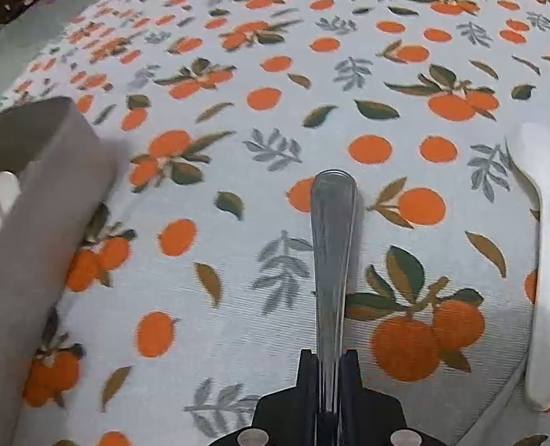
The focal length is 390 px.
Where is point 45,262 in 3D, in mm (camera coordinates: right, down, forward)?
(-120, 17, 178)

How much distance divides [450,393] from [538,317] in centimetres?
4.7

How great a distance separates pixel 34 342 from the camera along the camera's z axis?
170mm

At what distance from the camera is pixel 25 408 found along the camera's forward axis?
15.5cm

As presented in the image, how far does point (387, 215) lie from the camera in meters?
0.17

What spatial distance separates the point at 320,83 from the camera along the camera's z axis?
232mm

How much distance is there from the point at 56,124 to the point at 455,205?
0.766 ft

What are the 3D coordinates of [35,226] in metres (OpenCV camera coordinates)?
(-0.121, -0.002, 0.170)

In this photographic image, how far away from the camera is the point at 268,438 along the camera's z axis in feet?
0.25

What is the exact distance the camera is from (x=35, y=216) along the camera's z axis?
16.9 cm

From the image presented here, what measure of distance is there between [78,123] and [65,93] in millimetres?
175

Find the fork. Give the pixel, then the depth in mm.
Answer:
(331, 276), 143 mm

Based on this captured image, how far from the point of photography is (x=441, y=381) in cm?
12.4

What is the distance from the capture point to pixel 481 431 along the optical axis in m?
0.11

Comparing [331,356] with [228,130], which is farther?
[228,130]

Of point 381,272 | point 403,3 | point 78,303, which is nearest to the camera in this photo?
point 381,272

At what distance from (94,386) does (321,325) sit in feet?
0.36

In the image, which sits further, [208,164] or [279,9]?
[279,9]
